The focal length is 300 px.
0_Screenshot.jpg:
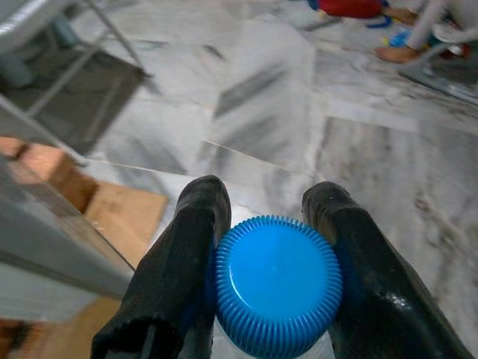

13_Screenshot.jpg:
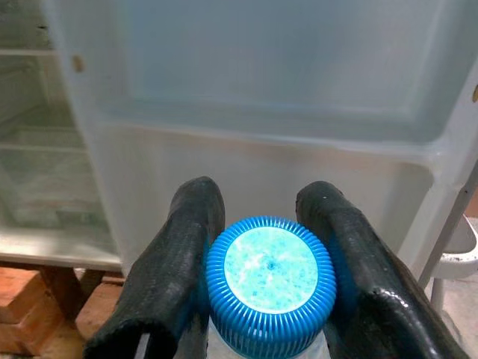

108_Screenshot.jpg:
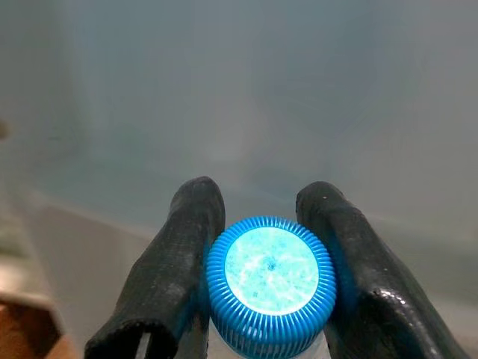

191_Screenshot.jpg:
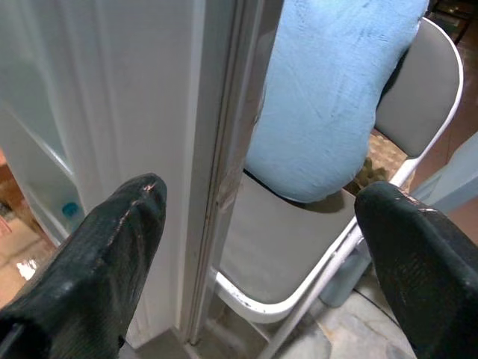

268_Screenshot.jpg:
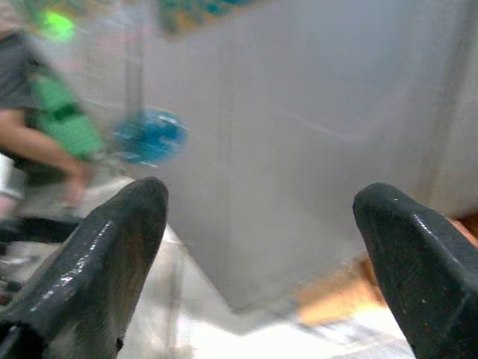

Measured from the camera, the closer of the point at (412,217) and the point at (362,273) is the point at (412,217).
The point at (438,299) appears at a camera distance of 62 millimeters.
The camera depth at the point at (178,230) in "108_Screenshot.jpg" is 68 millimeters.
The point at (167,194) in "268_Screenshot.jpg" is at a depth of 105 millimeters.
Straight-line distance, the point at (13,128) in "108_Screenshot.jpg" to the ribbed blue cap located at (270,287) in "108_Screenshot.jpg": 221 millimeters.
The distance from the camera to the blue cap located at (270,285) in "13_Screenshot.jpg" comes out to 66 millimeters.
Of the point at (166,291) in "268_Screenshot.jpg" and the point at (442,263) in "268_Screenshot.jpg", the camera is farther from the point at (166,291) in "268_Screenshot.jpg".
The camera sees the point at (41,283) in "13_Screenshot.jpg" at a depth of 702 millimeters.
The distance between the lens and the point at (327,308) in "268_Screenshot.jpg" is 833 millimeters.
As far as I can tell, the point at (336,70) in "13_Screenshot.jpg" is 279 millimeters from the camera.
